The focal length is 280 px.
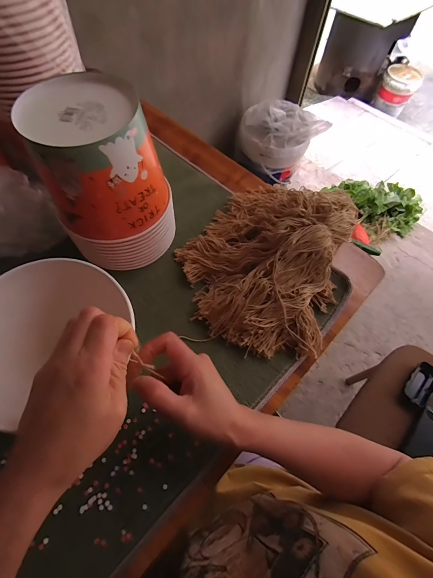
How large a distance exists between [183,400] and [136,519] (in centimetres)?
17.0

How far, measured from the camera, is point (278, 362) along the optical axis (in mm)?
389

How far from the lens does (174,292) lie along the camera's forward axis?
1.425 ft

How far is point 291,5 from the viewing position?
1.04 metres

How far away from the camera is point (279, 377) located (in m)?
0.38

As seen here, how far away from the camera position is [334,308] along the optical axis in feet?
1.38

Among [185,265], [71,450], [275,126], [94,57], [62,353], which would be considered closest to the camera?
[71,450]

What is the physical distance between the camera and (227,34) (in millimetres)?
946

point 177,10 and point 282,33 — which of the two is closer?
point 177,10

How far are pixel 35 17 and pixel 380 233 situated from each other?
4.686ft

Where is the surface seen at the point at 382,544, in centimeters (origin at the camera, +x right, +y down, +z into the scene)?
(13.1, 20.1, 21.9)

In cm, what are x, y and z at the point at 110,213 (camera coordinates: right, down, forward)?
(-13.2, -9.3, 34.6)

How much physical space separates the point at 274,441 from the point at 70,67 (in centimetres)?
54.4

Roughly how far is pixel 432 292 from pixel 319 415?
786 mm

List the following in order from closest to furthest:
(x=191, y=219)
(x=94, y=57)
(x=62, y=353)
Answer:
(x=62, y=353) → (x=191, y=219) → (x=94, y=57)

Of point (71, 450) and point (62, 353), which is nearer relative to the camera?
point (71, 450)

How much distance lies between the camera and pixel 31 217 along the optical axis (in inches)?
15.57

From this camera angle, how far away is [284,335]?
0.39m

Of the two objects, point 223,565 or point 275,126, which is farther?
point 275,126

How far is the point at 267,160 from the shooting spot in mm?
1134

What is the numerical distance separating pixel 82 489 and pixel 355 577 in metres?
0.28

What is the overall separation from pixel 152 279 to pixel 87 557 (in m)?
0.34

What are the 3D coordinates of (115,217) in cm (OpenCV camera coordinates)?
(-12.7, -9.1, 35.1)
